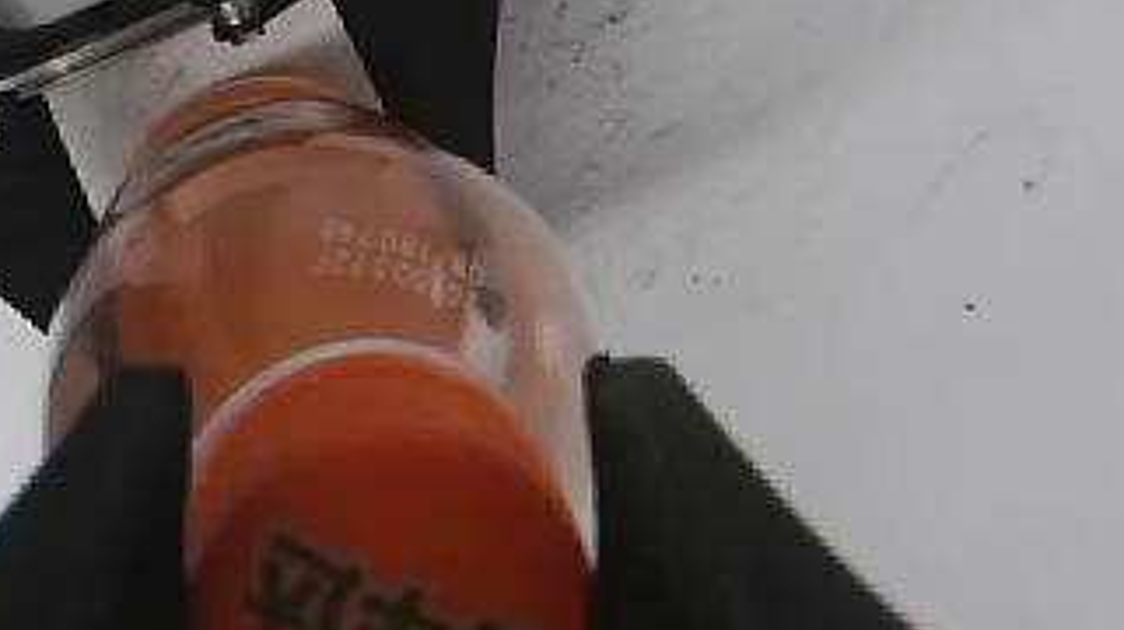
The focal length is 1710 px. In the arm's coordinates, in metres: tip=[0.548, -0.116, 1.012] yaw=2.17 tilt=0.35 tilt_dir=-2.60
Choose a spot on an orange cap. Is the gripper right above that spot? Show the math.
Orange cap: pixel (390, 628)
Going straight down, the gripper lands at: (394, 504)
Offset right in the picture ≈ 0.000 m
Offset up in the picture ≈ -0.005 m
Picture right, in the arm's axes = (cos(yaw), sin(yaw)) = (cos(2.17), sin(2.17)) = (-0.564, 0.826)
Picture up, in the arm's axes = (-sin(yaw), cos(yaw)) = (-0.826, -0.564)
Move = offset right × picture right + offset up × picture up = 0.000 × (-0.564, 0.826) + (-0.005) × (-0.826, -0.564) = (0.004, 0.003) m
Goal = tip + move = (0.548, -0.116) + (0.004, 0.003) = (0.552, -0.113) m
Distance to move = √(0.004² + 0.003²) = 0.005 m
Lined up (within 0.02 m)? 0.005 < 0.02, so yes
